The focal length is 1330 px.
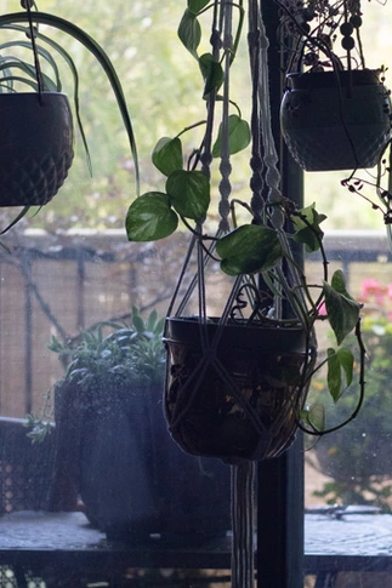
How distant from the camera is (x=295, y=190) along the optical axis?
2.12 m

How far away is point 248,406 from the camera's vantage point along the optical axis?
5.52ft

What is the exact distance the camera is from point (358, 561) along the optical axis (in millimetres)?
2118

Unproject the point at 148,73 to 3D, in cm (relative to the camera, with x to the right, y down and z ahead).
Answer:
(-8, -36, 218)

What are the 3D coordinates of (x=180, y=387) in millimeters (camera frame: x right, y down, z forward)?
(-20, 121, 1717)

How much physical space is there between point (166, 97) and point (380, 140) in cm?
53

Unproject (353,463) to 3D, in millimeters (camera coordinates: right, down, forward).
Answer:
(255, 275, 2138)

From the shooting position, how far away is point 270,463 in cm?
207

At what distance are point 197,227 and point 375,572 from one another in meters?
0.71

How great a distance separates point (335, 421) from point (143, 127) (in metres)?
0.57

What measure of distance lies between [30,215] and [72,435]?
364mm

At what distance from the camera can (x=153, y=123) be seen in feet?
7.14

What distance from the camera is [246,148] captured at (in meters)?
2.09

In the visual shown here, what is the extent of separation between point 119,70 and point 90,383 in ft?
1.67

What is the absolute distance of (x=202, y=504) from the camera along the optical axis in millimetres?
2099

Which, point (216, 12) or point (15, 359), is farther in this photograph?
point (15, 359)

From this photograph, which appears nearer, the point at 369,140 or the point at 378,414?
the point at 369,140

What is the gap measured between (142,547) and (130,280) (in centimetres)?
43

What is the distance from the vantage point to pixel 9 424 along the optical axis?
2.17 meters

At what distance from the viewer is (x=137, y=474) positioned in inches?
82.6

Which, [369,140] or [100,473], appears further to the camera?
[100,473]
